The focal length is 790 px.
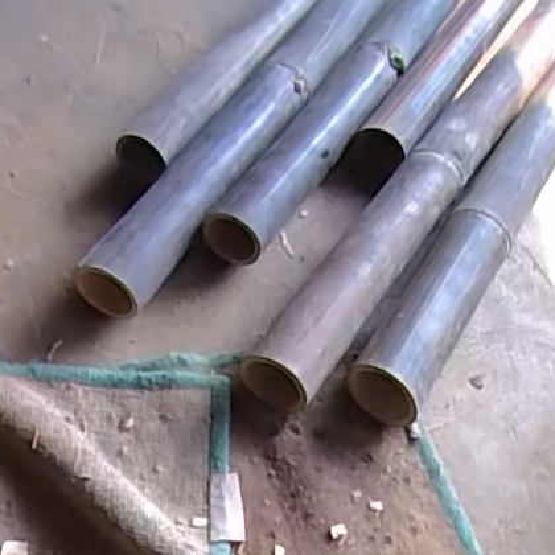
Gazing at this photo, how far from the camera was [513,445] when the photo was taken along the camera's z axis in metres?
0.638

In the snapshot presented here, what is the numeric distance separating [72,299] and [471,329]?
1.153ft

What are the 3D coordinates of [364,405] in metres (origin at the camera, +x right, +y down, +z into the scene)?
(0.068, 0.101, 0.630)

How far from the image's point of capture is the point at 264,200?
690mm

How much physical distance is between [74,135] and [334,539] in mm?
486

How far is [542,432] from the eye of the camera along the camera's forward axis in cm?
64.7

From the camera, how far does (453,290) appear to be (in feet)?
2.170

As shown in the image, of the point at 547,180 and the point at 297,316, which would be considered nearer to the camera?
the point at 297,316

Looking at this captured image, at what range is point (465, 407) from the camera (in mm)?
658

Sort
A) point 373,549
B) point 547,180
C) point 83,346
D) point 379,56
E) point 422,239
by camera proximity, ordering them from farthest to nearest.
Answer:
point 379,56 > point 547,180 > point 422,239 > point 83,346 > point 373,549

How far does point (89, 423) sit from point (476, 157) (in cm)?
45.3

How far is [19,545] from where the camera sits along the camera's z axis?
532 millimetres

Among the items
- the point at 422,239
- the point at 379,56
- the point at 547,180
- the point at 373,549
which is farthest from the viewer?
the point at 379,56

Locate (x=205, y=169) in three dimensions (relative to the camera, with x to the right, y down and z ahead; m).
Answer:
(-0.066, -0.098, 0.720)

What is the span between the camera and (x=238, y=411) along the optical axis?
620mm

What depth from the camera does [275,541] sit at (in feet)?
1.848

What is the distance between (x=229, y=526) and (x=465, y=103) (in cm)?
50.6

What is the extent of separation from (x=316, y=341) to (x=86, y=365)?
18.5 centimetres

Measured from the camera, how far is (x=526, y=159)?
779 millimetres

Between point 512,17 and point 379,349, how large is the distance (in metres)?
0.609

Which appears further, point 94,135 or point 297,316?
point 94,135

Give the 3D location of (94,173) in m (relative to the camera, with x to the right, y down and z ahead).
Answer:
(-0.185, -0.105, 0.792)
